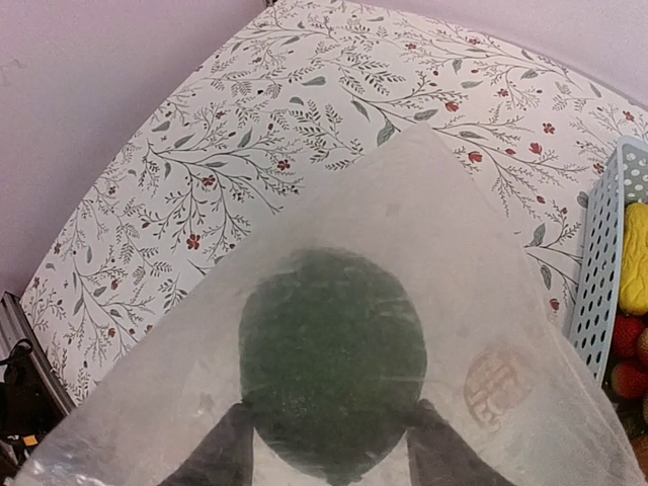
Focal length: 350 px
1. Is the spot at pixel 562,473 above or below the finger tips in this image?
below
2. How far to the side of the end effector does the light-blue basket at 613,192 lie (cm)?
right by 23.7 cm
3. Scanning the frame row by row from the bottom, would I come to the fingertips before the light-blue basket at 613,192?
yes
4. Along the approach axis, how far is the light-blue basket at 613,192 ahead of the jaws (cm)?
14.8 cm
